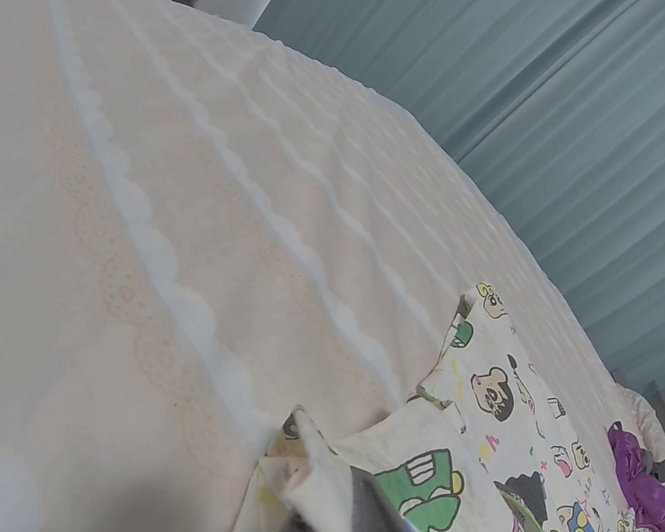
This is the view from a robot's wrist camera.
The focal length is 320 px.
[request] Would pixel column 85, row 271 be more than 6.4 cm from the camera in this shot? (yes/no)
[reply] Yes.
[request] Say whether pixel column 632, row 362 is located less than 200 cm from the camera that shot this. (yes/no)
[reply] Yes.
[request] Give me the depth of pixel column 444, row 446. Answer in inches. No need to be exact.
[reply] Approximately 5 in.
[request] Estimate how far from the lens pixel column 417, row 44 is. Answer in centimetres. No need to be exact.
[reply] Approximately 136 cm.
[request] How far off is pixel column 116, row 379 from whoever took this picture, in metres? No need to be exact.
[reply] Approximately 0.08 m.
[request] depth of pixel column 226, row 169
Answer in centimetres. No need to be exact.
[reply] Approximately 19 cm.
